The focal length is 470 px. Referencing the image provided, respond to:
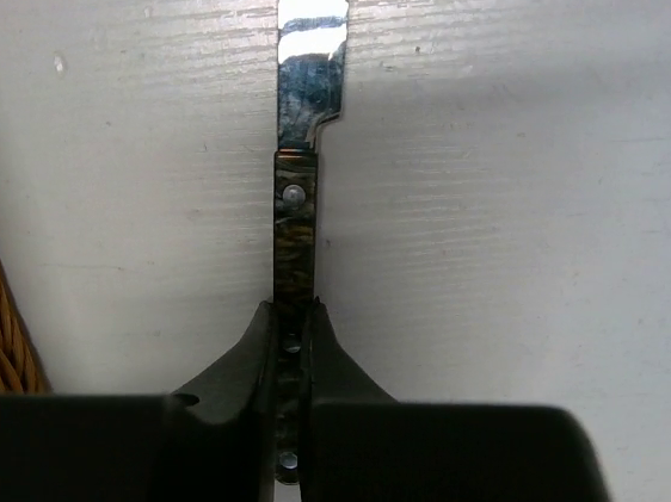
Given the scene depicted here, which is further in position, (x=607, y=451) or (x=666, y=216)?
(x=607, y=451)

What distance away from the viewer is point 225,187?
136 millimetres

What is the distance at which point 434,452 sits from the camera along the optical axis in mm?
31

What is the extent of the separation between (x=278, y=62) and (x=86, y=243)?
0.263 ft

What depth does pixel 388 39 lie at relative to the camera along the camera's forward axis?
0.123 m

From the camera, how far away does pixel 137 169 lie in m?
0.134

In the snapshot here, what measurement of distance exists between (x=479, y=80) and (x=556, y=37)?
0.021 metres

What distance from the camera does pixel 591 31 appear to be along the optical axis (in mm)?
122

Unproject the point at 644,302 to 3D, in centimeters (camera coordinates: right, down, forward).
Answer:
(9.4, 1.6, 14.5)

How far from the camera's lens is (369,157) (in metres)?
0.133

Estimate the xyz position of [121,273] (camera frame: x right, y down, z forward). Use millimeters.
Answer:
(-68, 7, 144)

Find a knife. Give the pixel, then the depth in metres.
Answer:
(295, 221), 0.135 metres

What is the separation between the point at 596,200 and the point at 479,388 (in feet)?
0.224

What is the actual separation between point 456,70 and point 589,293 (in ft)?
0.257

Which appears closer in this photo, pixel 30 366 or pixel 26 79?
pixel 26 79

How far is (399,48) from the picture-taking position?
0.406 feet

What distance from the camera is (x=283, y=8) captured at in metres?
0.120
